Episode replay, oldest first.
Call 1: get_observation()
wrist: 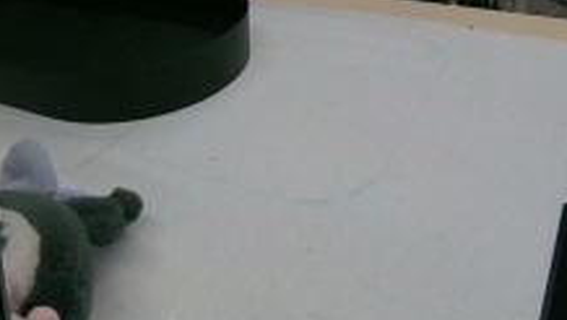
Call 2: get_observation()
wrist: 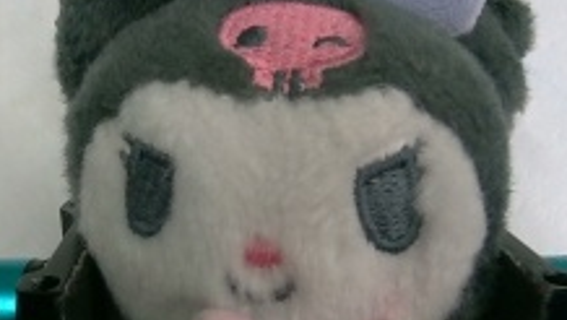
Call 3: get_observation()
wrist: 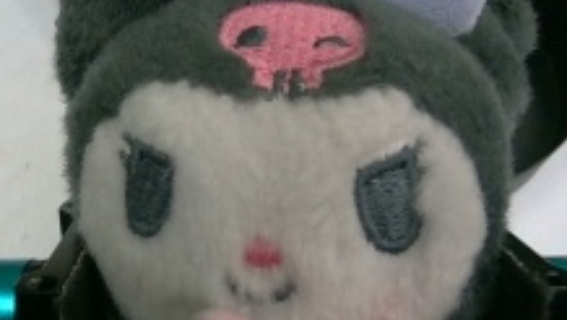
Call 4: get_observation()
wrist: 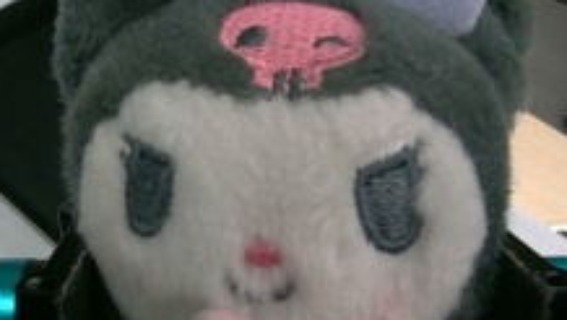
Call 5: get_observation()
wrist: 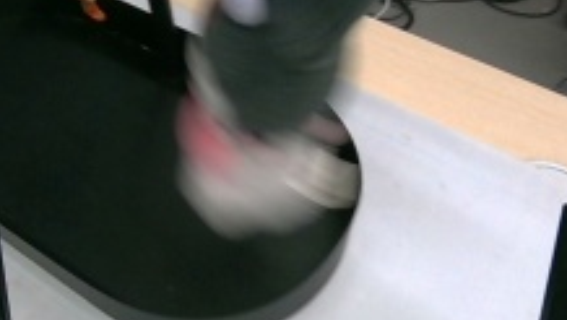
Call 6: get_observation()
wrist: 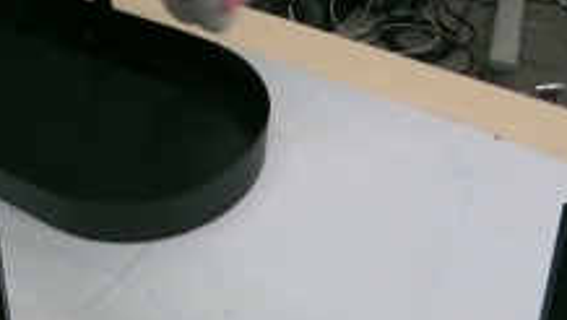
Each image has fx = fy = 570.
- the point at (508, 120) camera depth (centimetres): 40.8
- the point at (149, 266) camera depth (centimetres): 26.9
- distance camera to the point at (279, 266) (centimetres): 27.6
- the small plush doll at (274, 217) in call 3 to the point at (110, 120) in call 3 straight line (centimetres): 2.3
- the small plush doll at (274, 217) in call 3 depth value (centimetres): 6.1
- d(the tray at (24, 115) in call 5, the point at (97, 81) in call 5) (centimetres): 4.9
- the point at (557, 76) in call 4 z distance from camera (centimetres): 128.5
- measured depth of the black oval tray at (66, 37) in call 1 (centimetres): 39.8
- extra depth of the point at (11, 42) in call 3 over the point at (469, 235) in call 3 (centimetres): 22.1
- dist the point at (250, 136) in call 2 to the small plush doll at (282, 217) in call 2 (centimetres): 1.0
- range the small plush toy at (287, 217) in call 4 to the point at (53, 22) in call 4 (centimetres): 37.3
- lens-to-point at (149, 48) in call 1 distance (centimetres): 37.7
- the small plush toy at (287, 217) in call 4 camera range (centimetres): 6.3
